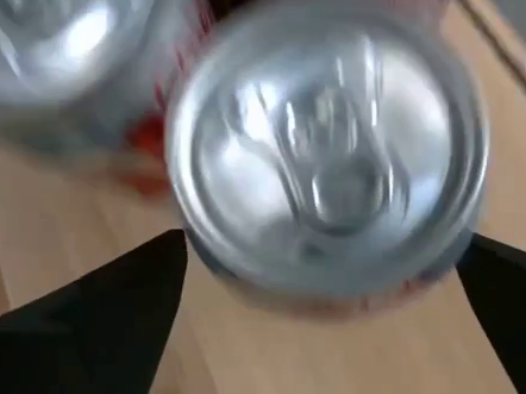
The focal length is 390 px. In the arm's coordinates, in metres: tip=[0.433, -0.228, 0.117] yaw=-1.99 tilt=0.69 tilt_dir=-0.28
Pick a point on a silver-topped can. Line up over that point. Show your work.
Silver-topped can: pixel (325, 155)
Spot straight below the gripper: (331, 245)
Error right in the picture ≈ 0.000 m
Error up in the picture ≈ 0.010 m
Picture right, in the arm's axes = (cos(yaw), sin(yaw)) = (cos(-1.99), sin(-1.99)) = (-0.407, -0.913)
Picture up, in the arm's axes = (-sin(yaw), cos(yaw)) = (0.913, -0.407)
Move = error right × picture right + error up × picture up = 0.000 × (-0.407, -0.913) + 0.010 × (0.913, -0.407) = (0.009, -0.004) m
Goal = tip + move = (0.433, -0.228) + (0.009, -0.004) = (0.442, -0.232) m
Length of the move = √(0.009² + (-0.004)²) = 0.010 m
Already lined up (within 0.02 m)? 0.010 < 0.02, so yes
